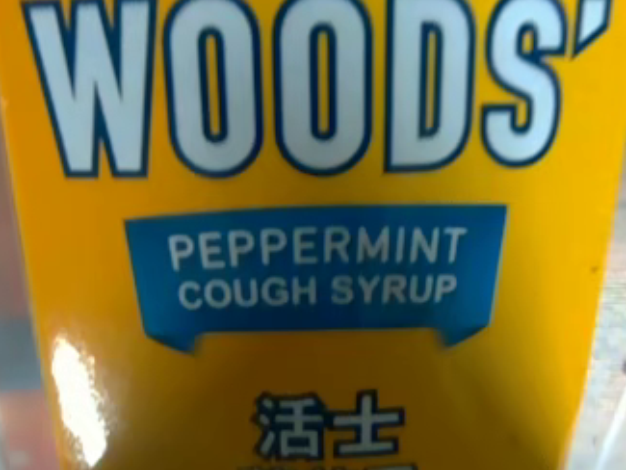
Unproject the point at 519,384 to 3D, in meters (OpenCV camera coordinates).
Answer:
(0.021, 0.015, 0.063)

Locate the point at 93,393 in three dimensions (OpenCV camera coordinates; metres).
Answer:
(-0.023, 0.016, 0.062)

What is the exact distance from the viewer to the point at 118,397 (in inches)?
2.43

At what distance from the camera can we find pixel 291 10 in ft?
0.17

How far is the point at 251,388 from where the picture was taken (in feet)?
0.20

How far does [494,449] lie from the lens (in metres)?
0.06

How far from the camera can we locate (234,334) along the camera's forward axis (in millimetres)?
59

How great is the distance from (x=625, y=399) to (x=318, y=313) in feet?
0.69

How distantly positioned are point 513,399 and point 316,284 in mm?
24

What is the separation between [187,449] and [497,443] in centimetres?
3.2

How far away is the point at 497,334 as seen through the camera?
0.06m

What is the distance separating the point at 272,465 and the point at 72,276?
2.7 centimetres

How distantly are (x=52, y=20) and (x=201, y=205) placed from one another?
0.066 feet

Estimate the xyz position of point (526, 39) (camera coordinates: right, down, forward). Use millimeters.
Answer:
(18, -17, 56)

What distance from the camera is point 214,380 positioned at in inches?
2.38

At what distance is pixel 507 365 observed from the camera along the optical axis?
0.204 feet

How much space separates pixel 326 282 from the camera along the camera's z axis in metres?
0.06

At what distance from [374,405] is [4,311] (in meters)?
0.18
